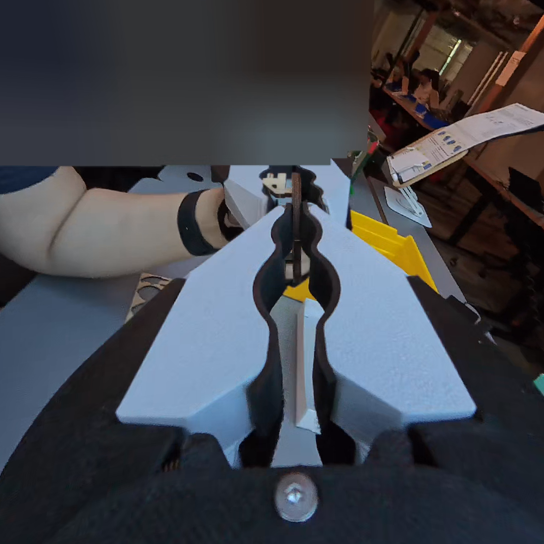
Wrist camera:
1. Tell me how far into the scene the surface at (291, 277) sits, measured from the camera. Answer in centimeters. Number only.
16
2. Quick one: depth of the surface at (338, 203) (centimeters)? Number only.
19
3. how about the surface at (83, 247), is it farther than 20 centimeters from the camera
Yes
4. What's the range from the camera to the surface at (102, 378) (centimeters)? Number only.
8
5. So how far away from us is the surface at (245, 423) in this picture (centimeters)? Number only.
8
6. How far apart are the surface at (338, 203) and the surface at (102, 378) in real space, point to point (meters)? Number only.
0.14
